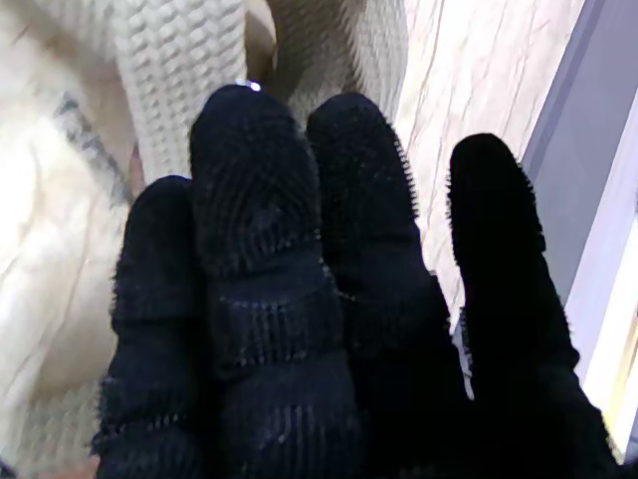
(1) The spot at column 21, row 55 or the spot at column 450, row 94, which one's closer?
Solution: the spot at column 21, row 55
(2) The spot at column 434, row 62 or the spot at column 270, row 422, which one's closer?
Solution: the spot at column 270, row 422
(3) The spot at column 591, row 271 or the spot at column 35, row 453, which one's closer?
Solution: the spot at column 35, row 453
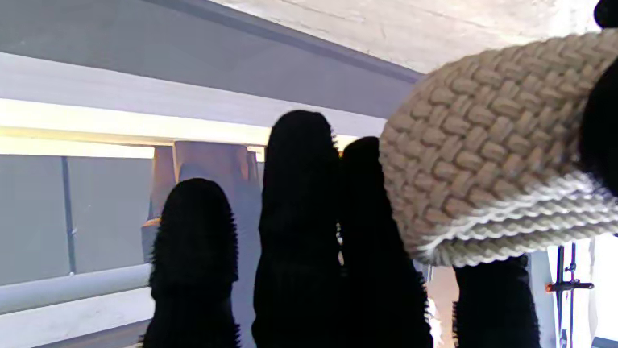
(4) The spot at column 517, row 18 or the spot at column 21, row 193, which one's closer?
Solution: the spot at column 21, row 193
